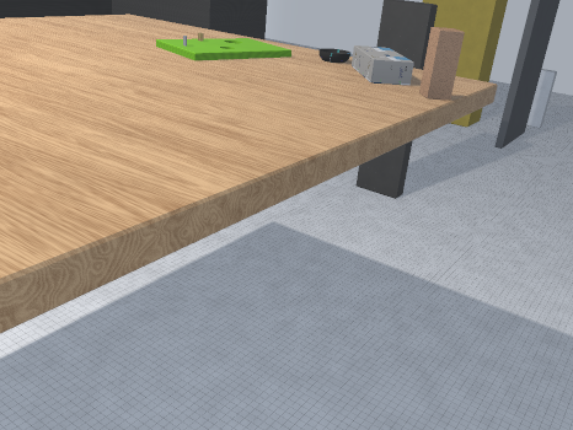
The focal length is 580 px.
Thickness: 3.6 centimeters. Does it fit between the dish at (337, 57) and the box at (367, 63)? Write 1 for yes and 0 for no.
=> 0
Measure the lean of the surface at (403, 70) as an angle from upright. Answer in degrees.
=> 0°.
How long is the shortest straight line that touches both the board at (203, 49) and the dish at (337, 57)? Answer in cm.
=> 4.4 centimeters.
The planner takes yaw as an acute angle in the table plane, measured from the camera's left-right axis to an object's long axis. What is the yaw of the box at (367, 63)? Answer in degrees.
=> 84°.
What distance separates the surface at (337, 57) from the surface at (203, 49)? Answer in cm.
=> 21.2 centimeters.
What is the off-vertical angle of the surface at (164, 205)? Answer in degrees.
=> 90°.
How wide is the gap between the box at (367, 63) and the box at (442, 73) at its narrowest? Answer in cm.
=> 4.7 centimeters.
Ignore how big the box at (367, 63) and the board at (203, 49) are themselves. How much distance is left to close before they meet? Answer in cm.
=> 10.3 centimeters.
